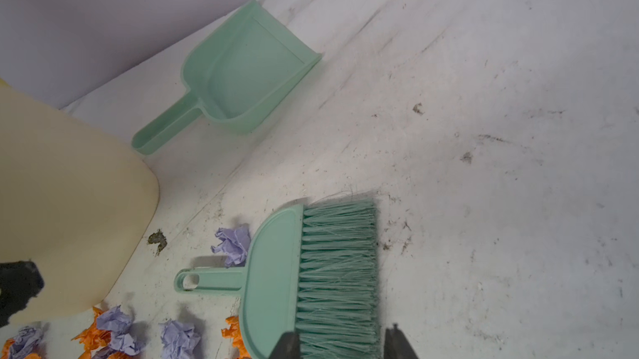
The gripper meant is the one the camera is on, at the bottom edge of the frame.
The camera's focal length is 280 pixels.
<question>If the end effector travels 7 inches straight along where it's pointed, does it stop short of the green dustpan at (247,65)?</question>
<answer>yes</answer>
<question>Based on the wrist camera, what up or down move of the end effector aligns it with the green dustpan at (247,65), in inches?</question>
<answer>up by 2.2 inches</answer>
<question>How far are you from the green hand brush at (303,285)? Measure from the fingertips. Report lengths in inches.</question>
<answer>5.4 inches</answer>
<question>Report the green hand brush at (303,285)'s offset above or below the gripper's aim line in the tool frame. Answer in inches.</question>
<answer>down by 3.2 inches</answer>
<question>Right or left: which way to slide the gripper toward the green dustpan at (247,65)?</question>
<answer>left</answer>
